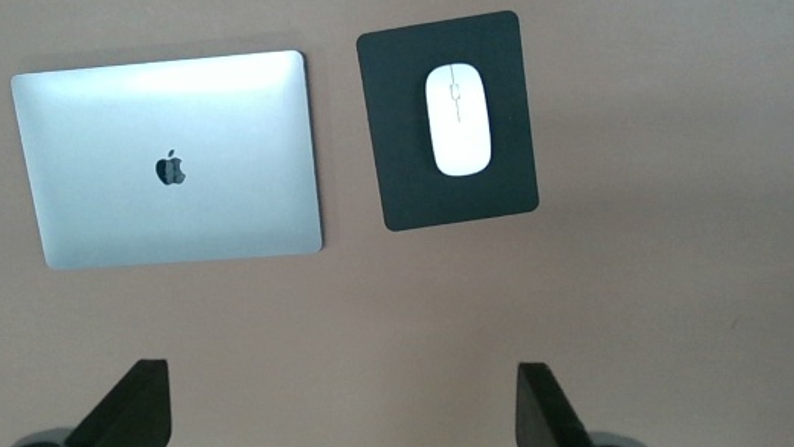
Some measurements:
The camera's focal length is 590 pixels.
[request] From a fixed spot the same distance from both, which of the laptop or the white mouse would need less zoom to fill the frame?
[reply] the laptop
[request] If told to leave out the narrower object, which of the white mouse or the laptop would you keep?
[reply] the laptop
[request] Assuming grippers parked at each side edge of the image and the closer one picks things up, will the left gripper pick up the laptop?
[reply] yes
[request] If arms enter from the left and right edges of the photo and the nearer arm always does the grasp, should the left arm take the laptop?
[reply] yes
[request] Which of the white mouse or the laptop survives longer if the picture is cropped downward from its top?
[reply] the laptop
